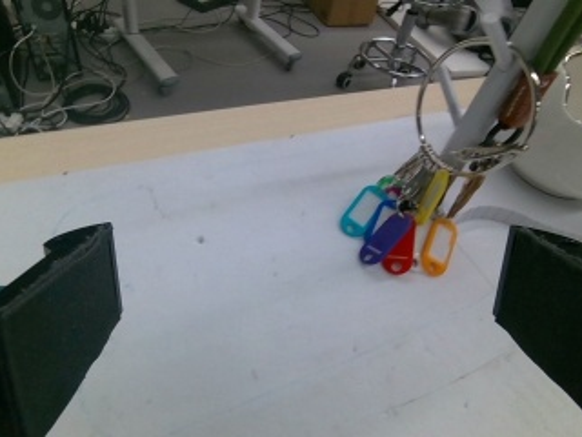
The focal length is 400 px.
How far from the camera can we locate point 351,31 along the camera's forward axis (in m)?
2.142

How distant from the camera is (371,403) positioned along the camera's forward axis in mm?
231

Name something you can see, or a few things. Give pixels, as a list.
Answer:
- metal ring (477,110)

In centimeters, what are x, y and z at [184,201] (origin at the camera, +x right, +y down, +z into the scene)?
(-8.3, -1.3, 30.2)

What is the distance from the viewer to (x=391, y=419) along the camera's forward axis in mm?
227

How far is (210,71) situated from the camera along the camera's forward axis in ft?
5.355

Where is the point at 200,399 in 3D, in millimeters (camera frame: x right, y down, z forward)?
(-50, 99, 213)

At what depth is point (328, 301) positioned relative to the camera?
0.269 metres

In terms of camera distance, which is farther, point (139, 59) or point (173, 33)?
point (173, 33)

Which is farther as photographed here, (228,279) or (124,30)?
(124,30)

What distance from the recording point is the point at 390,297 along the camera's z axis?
0.919 ft

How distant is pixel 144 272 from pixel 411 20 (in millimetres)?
1684

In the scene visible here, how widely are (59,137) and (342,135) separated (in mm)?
266

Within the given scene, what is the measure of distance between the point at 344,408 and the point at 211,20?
2073mm

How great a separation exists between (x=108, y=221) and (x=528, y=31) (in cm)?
28.9

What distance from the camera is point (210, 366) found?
0.739 feet

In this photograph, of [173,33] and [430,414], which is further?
[173,33]

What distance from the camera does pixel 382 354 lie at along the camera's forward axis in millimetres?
251
